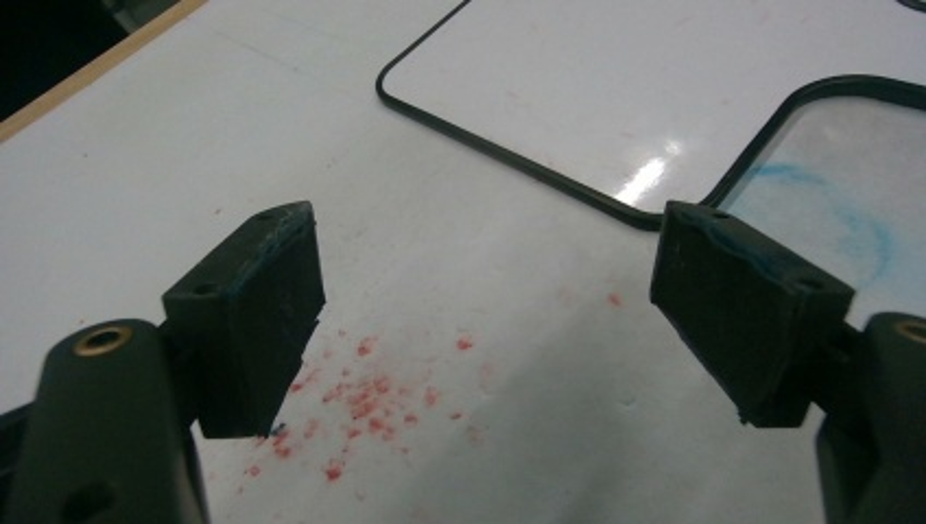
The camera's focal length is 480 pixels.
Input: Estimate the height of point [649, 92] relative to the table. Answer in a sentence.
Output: Relative to the table, the height of point [649, 92] is 0.0 inches.
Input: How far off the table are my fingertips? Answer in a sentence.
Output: To bring its tips level with the table, the hand must descend 1.6 inches.
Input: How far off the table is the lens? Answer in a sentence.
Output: The lens's height over the table is 5.0 inches.
